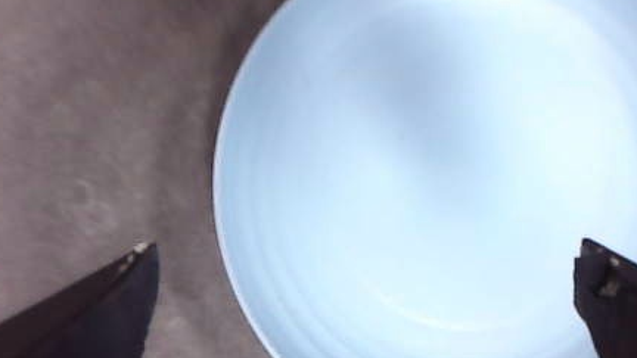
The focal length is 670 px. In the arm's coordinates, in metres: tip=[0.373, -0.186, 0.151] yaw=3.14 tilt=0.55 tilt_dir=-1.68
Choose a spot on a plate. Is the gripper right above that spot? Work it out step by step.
Plate: at (469, 99)
Spot straight below the gripper: (346, 260)
Error right in the image ≈ 0.053 m
Error up in the image ≈ 0.067 m
Image right, in the arm's axes = (cos(yaw), sin(yaw)) = (cos(3.14), sin(3.14)) = (-1.000, 0.002)
Image up, in the arm's axes = (-sin(yaw), cos(yaw)) = (-0.002, -1.000)
Move = error right × image right + error up × image up = 0.053 × (-1.000, 0.002) + 0.067 × (-0.002, -1.000) = (-0.053, -0.067) m
New position = tip + move = (0.373, -0.186) + (-0.053, -0.067) = (0.320, -0.253) m
Distance to move = √((-0.053)² + (-0.067)²) = 0.085 m
Lined up (within 0.02 m)? 0.085 ≥ 0.02, so no
